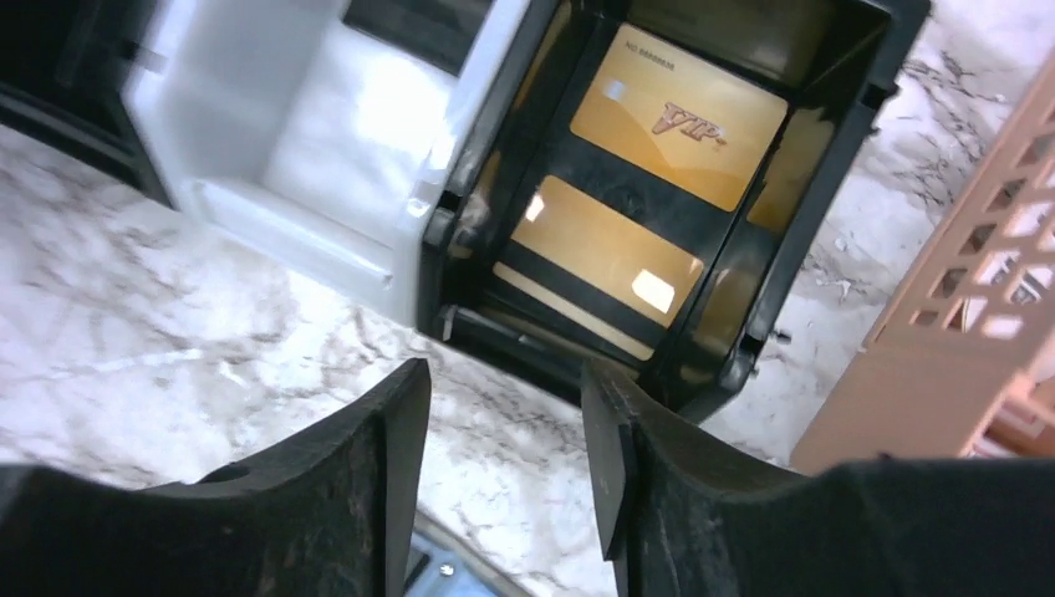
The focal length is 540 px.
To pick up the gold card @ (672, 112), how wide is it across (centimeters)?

About 5.4 centimeters, judging by the image.

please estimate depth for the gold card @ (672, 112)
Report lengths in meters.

Around 0.247 meters.

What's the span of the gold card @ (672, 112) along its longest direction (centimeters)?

That's around 8.4 centimeters.

